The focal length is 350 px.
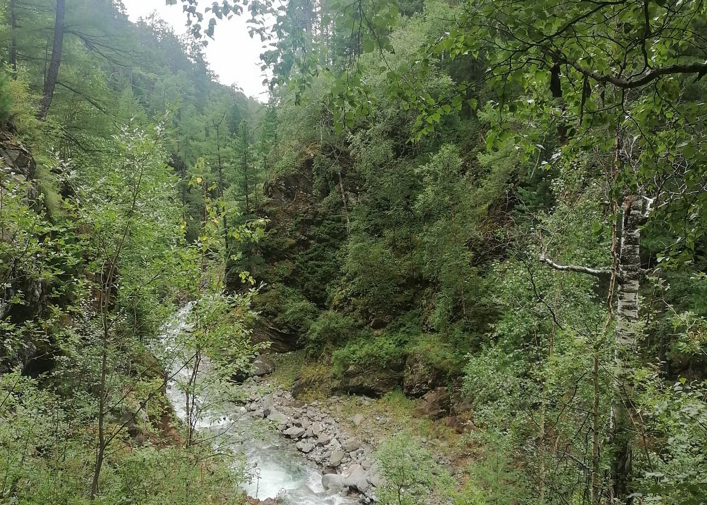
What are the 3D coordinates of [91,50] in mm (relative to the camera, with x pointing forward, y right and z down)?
(11672, -8686, -6699)

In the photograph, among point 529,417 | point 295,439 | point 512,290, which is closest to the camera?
point 529,417

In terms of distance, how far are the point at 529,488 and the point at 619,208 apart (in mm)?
3937

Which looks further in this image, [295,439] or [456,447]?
[295,439]

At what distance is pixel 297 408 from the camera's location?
551 inches

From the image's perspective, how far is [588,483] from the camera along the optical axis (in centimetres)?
371

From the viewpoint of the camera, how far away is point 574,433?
15.3 ft

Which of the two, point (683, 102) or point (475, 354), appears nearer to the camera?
point (683, 102)

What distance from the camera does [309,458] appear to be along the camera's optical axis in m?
11.0

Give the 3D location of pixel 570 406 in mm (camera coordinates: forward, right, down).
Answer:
(4113, 2534, 1802)

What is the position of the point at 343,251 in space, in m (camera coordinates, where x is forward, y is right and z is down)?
(18.73, -0.51, -0.04)

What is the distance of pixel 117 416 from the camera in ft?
20.7

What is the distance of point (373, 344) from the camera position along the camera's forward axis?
14.1m

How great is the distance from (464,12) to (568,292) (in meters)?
5.48

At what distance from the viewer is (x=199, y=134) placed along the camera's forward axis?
3044 cm

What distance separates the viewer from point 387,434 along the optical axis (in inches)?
437

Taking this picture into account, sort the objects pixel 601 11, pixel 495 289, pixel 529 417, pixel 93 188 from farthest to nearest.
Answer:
pixel 495 289
pixel 529 417
pixel 93 188
pixel 601 11

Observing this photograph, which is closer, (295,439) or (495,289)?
(495,289)

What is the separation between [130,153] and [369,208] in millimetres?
13523

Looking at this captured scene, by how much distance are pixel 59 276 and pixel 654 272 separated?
10.4 meters

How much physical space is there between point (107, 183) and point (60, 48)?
1017 centimetres

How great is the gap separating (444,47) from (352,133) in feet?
55.5

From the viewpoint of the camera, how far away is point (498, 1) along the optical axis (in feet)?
5.32
